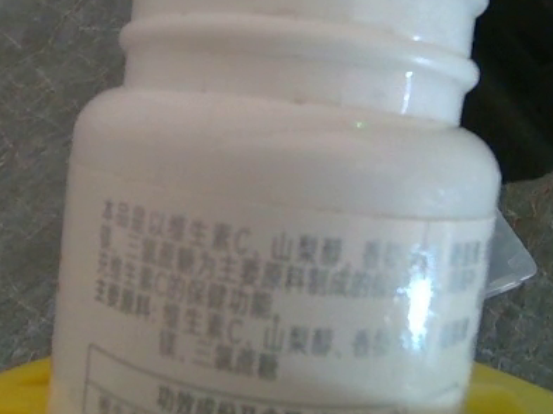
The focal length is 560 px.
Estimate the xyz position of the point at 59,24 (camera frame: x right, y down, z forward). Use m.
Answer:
(-0.105, -0.088, 0.254)

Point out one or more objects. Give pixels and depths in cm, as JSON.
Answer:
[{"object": "white plastic bottle", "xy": [279, 233], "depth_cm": 5.0}]

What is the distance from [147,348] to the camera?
5.3cm

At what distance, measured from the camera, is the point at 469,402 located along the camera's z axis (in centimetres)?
7.2

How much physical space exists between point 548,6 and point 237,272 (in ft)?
0.37

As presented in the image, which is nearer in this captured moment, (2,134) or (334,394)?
(334,394)

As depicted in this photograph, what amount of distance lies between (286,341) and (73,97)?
212 millimetres

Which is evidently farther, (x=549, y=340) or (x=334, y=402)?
(x=549, y=340)

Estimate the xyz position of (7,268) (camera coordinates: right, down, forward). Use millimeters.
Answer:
(-96, 22, 192)

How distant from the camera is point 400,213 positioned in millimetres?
51

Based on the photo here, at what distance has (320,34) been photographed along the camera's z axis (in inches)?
1.97

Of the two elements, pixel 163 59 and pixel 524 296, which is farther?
pixel 524 296

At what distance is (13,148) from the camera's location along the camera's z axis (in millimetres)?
216

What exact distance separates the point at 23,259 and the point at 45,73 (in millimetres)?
91

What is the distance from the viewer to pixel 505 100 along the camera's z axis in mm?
140

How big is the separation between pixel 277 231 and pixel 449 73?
24 mm

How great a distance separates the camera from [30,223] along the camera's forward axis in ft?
0.66

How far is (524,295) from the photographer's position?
21.9cm
